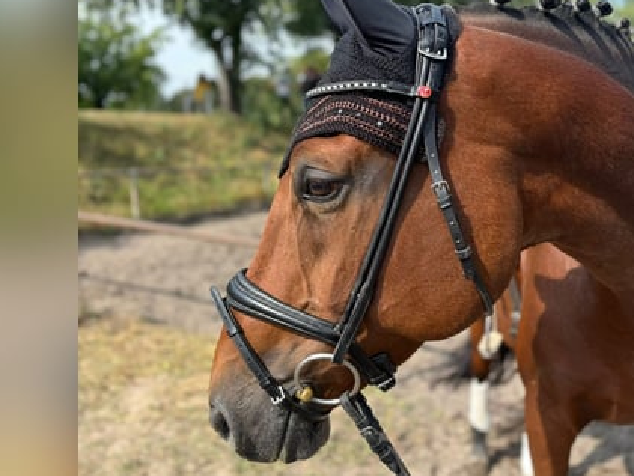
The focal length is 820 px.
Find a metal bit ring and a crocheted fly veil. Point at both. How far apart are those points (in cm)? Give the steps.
Metal bit ring: at (312, 398), depth ≈ 101.5 cm
Crocheted fly veil: at (357, 56), depth ≈ 97.9 cm
Offset across the image ≈ 41.9 cm
Depth offset = 101.5 − 97.9 = 3.6 cm
Straight-line distance = √(offset across the image² + depth offset²) = √(41.9² + 3.6²) = 42.1 cm
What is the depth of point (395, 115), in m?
0.949
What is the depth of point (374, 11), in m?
0.970
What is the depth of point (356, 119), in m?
0.949
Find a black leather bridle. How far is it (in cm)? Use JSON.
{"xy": [380, 238], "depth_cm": 95.3}
